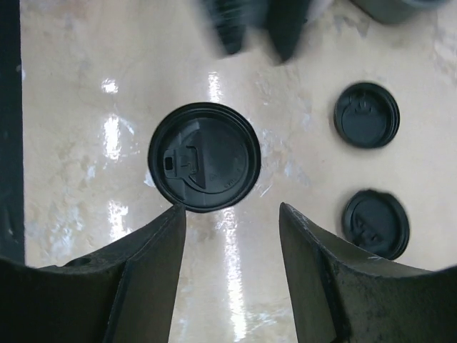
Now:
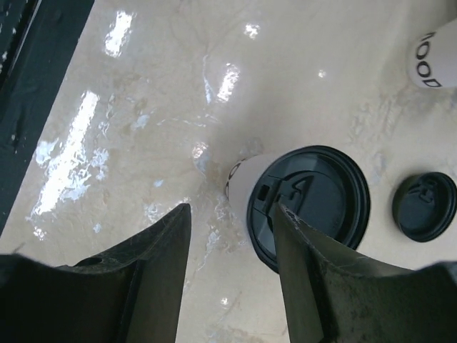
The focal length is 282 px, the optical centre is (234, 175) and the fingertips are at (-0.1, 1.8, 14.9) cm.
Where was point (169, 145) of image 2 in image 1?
[119, 179]
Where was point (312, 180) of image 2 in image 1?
[201, 134]
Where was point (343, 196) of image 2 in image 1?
[238, 137]
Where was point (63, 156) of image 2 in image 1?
[46, 225]
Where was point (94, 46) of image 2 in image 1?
[35, 139]
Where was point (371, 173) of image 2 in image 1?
[300, 115]
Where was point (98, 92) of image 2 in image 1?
[52, 168]
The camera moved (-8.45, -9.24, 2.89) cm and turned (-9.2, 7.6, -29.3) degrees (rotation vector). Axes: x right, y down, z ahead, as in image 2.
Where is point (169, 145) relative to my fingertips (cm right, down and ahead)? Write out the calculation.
In image 1: (119, 179)
Lens distortion: small
With the camera's turn undone = (119, 179) rotated by (9.2, -7.6, 29.3) degrees = (96, 62)
Shift in y = 62 - 145 = -83 px
Pixels from centre = 62 - 175 = -113 px
Depth = (focal length * move down - pixels from centre * move ahead) / shift = (282 * (-9.24) - (-113) * 2.89) / (-83) = (-2605.68 - (-326.57)) / (-83) = -2279.11 / (-83) = 27.5 cm
Right of the camera = (x - centre x) * depth / focal length = (169 - 234) * 27.5 / 282 = -6.3 cm
Down from the camera = (y - centre y) * depth / focal length = (145 - 175) * 27.5 / 282 = -2.9 cm
From the fingertips = (right, down, depth) - fingertips = (-6.3, -2.9, 27.5) - (-0.1, 1.8, 14.9) = (-6.2, -4.7, 12.6) cm
Would the fingertips close on that exact spot? no
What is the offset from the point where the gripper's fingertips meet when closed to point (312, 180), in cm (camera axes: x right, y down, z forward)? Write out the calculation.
In image 1: (201, 134)
Lens distortion: small
With the camera's turn undone = (201, 134) rotated by (9.2, -7.6, 29.3) degrees = (200, 65)
Shift in y = 65 - 180 = -115 px
Pixels from centre = 65 - 175 = -110 px
Depth = (focal length * move down - pixels from centre * move ahead) / shift = (282 * (-9.24) - (-110) * 2.89) / (-115) = (-2605.68 - (-317.9)) / (-115) = -2287.78 / (-115) = 19.9 cm
Right of the camera = (x - centre x) * depth / focal length = (312 - 234) * 19.9 / 282 = 5.5 cm
Down from the camera = (y - centre y) * depth / focal length = (180 - 175) * 19.9 / 282 = 0.4 cm
From the fingertips = (right, down, depth) - fingertips = (5.5, 0.4, 19.9) - (-0.1, 1.8, 14.9) = (5.6, -1.4, 5.0) cm
Would the fingertips close on that exact spot? no
